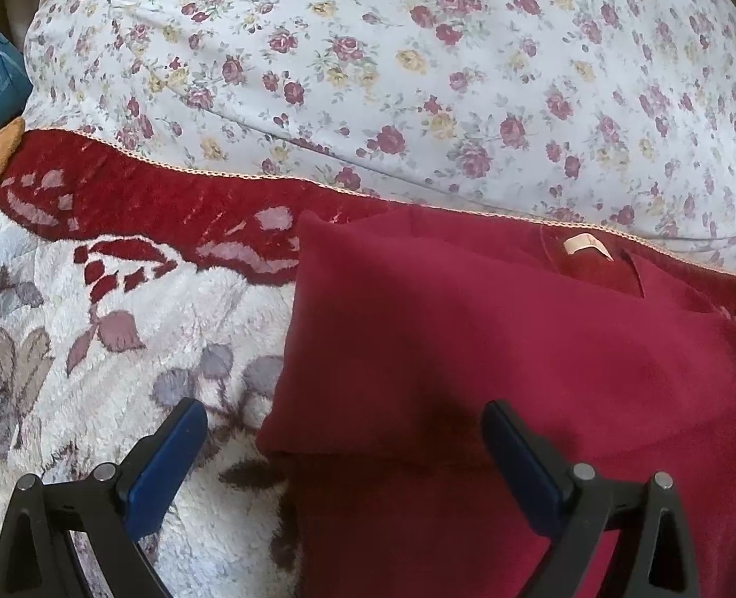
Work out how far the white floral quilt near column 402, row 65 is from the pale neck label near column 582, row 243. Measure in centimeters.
21.5
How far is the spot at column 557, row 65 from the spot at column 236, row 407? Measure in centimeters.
37.2
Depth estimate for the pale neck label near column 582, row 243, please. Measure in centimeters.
23.1
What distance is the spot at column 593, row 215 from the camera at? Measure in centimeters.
27.4
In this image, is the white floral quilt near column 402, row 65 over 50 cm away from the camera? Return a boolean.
false
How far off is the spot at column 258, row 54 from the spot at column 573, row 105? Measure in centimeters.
30.0
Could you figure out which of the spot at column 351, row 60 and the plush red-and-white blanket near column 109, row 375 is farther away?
spot at column 351, row 60
